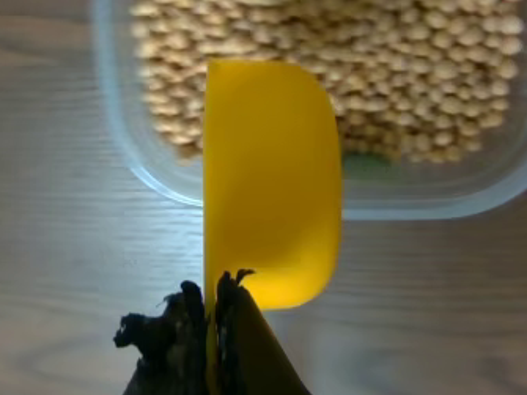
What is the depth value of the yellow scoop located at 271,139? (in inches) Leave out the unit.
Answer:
4.6
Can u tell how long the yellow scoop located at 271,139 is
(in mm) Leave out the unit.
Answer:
57
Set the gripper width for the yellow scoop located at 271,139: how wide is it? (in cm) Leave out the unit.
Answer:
3.2
